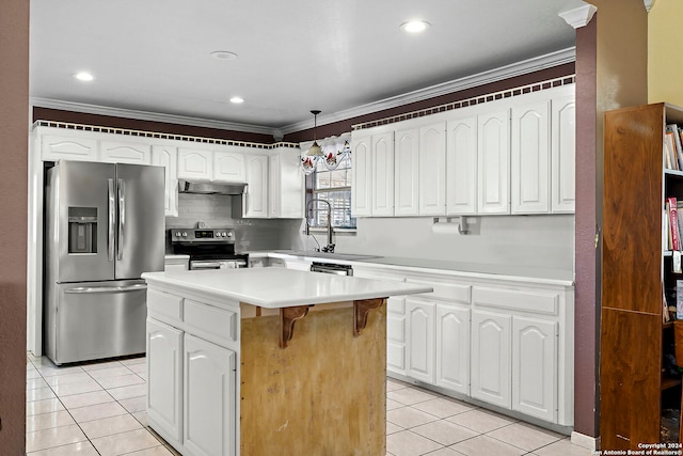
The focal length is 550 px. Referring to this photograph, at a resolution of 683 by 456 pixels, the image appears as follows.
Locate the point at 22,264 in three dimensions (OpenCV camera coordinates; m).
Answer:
(-0.81, 0.09, 1.39)

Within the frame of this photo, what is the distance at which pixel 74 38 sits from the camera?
3.66 metres

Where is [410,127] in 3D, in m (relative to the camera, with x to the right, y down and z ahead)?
(0.60, -0.87, 4.75)

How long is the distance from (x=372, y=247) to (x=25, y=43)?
4297 mm

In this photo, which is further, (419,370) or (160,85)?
(160,85)

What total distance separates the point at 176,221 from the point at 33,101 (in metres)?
1.85

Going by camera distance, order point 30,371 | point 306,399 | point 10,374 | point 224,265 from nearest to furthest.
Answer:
point 10,374, point 306,399, point 30,371, point 224,265

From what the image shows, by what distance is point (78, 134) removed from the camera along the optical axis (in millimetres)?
5230

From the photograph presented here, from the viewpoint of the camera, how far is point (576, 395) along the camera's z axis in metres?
3.13

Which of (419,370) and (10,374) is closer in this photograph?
(10,374)

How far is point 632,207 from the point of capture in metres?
2.88

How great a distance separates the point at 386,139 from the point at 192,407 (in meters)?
3.02

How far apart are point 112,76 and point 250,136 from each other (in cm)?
245

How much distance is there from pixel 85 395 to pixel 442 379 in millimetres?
2629

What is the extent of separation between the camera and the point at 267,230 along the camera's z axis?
6.92 m

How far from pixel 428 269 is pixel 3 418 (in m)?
3.01

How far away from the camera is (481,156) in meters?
4.14

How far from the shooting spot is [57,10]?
10.5 ft

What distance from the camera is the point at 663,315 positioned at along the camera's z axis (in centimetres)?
281

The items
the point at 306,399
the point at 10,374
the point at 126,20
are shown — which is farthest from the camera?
the point at 126,20

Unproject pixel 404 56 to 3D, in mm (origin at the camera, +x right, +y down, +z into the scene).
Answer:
(465, -1258, 3998)

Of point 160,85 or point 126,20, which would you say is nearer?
point 126,20

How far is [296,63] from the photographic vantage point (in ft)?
13.7
